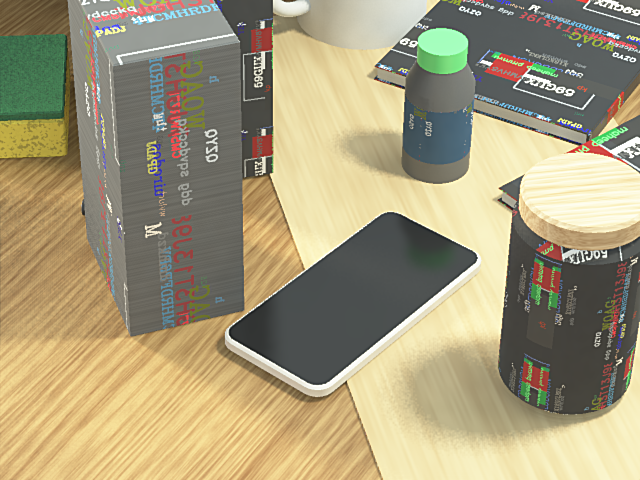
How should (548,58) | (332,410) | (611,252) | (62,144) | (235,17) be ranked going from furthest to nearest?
(548,58) > (62,144) > (235,17) > (332,410) > (611,252)

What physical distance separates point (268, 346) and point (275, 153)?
0.192m

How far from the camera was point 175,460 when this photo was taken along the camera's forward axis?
3.249ft

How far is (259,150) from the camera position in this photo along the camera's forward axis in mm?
1170

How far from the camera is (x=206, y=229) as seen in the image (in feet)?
3.404

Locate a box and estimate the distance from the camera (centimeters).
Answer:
[161, 156], 99.7 centimeters

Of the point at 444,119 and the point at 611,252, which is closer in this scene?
the point at 611,252

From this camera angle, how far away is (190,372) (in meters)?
1.043

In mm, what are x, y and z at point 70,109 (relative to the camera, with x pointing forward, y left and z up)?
(1239, 162, 85)

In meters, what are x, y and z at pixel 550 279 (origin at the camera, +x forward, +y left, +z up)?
(0.959, -0.116, -0.020)

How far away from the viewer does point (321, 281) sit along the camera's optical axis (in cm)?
109.0

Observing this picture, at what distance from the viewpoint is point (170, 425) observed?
101.1 centimetres

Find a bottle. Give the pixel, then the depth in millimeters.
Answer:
(438,109), 1143 millimeters

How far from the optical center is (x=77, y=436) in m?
1.003

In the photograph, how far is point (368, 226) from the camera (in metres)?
1.130

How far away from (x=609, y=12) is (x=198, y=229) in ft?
1.362

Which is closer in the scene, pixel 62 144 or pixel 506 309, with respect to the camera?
pixel 506 309

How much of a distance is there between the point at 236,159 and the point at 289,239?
0.130 metres

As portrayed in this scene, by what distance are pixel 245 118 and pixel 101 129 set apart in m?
0.154
